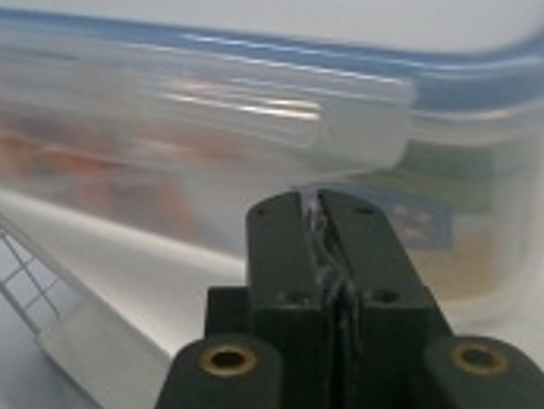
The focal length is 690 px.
### What distance is the spot at pixel x=375, y=287 from the camera at? Give it in m.
0.079 m

### Need depth of the spot at pixel x=457, y=397 from the camera. Give it in m.
0.064 m

### How far away does the spot at pixel x=325, y=294 sit from the point where this was shot? Give it in m.
0.082 m

### Compute the norm of the vector from the spot at pixel x=262, y=275 to the spot at pixel x=325, y=294. Give it in m.
0.008 m

### Depth to the spot at pixel x=410, y=297, please. Give it in m.
0.077 m

### How far away does the spot at pixel x=262, y=275 sit from the point where this was shot? Give it in m.
0.083 m

